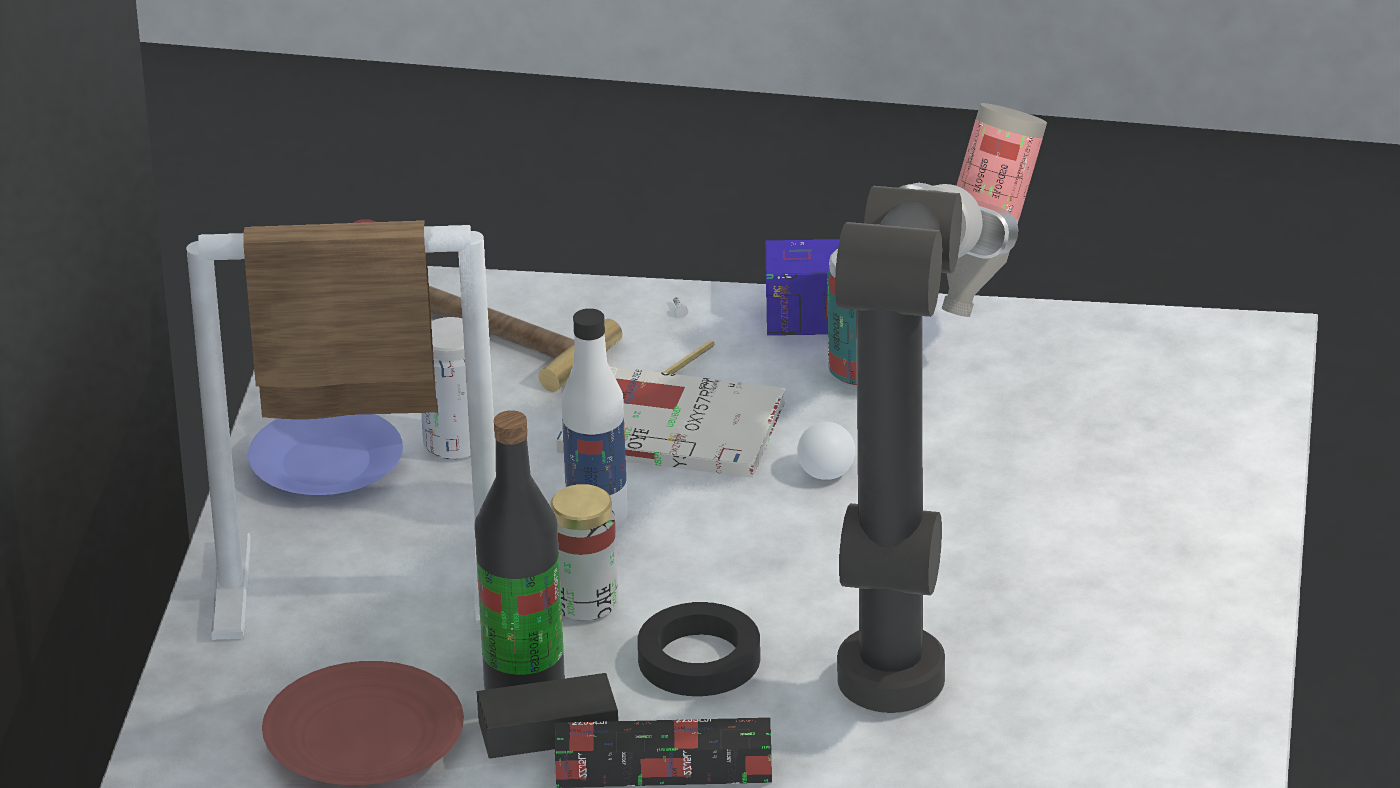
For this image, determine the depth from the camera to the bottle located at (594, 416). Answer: 492 cm
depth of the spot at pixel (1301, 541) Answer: 496 cm
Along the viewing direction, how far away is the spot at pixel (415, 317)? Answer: 474 cm
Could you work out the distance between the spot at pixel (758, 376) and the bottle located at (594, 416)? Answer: 34 cm
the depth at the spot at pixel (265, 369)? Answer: 477 cm
